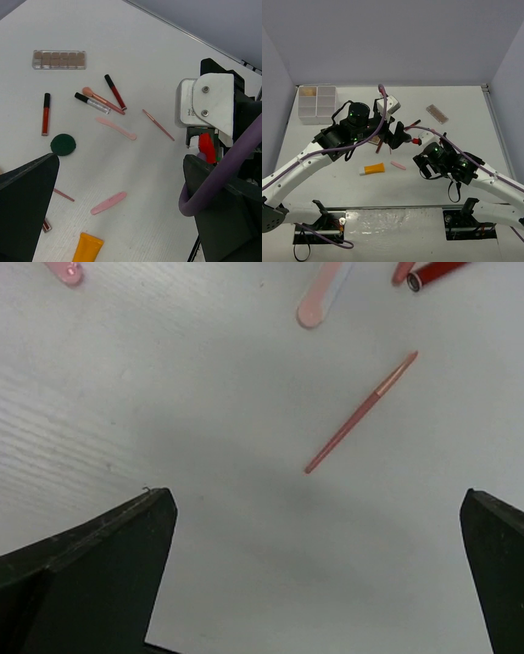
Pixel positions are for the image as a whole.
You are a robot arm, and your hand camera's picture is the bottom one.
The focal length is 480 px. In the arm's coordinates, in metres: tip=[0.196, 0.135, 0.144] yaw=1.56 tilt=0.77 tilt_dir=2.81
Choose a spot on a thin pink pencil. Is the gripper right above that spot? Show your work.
Thin pink pencil: at (361, 412)
Going straight down, the gripper lands at: (257, 440)
Gap right in the picture ≈ 0.066 m
Gap up in the picture ≈ 0.015 m
Picture right, in the arm's axes = (cos(yaw), sin(yaw)) = (cos(1.56), sin(1.56)) = (0.011, 1.000)
Picture up, in the arm's axes = (-sin(yaw), cos(yaw)) = (-1.000, 0.011)
Move = gap right · picture right + gap up · picture up = 0.066 · (0.011, 1.000) + 0.015 · (-1.000, 0.011) = (-0.014, 0.066) m
New position = tip + move = (0.196, 0.135) + (-0.014, 0.066) = (0.182, 0.201) m
Distance to move = √((-0.014)² + 0.066²) = 0.067 m
Lined up (within 0.02 m)? 0.067 ≥ 0.02, so no
